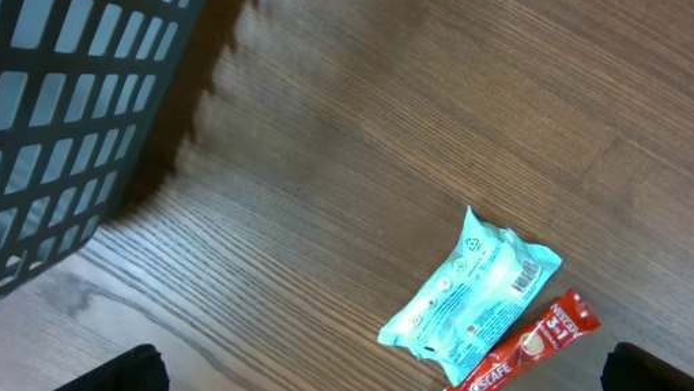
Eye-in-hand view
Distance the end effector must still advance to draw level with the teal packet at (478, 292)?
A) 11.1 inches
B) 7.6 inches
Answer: B
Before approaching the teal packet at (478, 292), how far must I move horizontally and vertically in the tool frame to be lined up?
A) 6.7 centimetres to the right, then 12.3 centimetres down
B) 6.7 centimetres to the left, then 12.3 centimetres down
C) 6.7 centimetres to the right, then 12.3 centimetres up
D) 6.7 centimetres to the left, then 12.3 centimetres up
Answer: A
